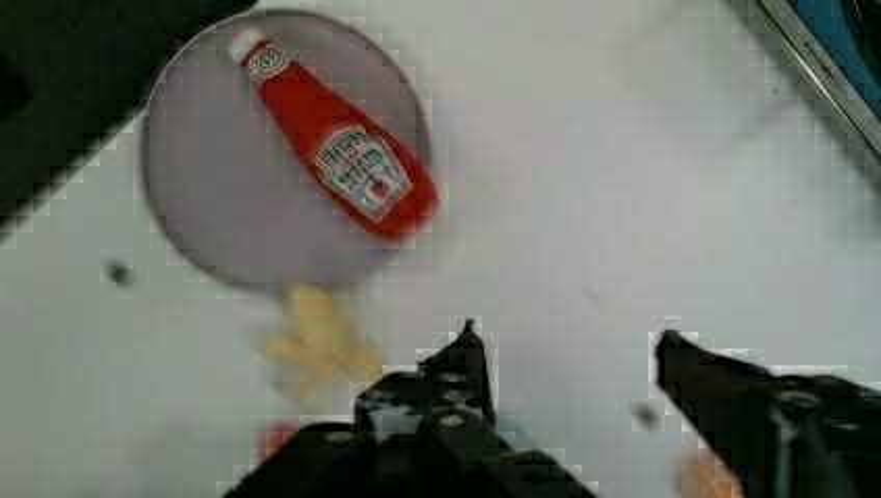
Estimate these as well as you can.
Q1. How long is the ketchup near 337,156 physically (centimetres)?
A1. 22.4 centimetres

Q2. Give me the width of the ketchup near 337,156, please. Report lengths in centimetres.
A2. 5.9 centimetres

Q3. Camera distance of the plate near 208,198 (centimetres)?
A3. 54.4 centimetres

